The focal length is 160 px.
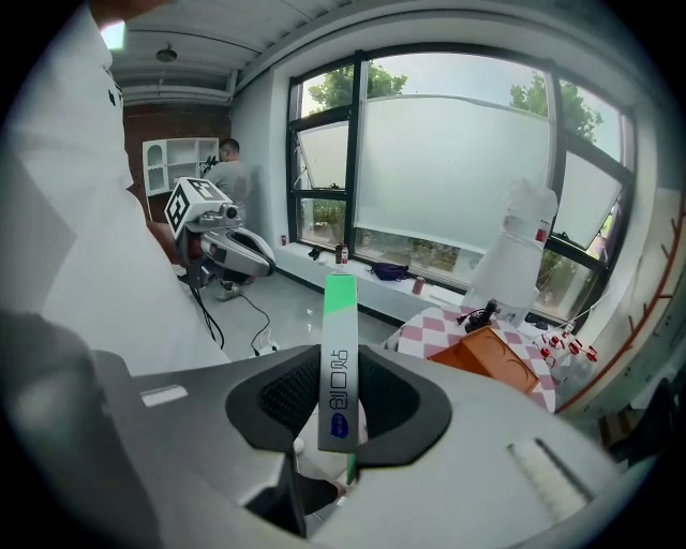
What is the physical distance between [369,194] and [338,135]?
2.357ft

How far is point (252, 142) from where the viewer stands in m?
1.58

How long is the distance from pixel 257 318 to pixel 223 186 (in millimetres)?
1347

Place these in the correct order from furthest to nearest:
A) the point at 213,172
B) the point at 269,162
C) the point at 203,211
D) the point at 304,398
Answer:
the point at 269,162 > the point at 213,172 > the point at 203,211 > the point at 304,398

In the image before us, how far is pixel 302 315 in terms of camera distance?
1549mm

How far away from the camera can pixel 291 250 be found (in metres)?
2.00

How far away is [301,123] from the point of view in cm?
145.2

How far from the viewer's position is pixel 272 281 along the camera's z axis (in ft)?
6.75

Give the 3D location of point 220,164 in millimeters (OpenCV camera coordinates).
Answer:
(-1208, -1031, 1172)

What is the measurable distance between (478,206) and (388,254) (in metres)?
0.95

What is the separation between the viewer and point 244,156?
175.3 cm

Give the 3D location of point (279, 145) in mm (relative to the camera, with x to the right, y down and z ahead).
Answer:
(-781, -1498, 1570)

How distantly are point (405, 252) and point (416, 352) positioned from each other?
4.168ft

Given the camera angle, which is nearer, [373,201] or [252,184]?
[373,201]

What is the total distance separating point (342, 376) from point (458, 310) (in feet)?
2.39

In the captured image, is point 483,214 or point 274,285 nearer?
point 483,214

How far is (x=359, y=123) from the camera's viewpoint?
1.18 meters

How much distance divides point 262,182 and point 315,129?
0.91m

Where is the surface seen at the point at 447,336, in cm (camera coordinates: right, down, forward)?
(36.2, 23.1, 49.1)

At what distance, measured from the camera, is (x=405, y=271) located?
150.7 centimetres

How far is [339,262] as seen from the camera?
169.1 cm

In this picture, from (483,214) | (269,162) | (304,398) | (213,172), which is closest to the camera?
(304,398)

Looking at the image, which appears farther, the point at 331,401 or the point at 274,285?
the point at 274,285
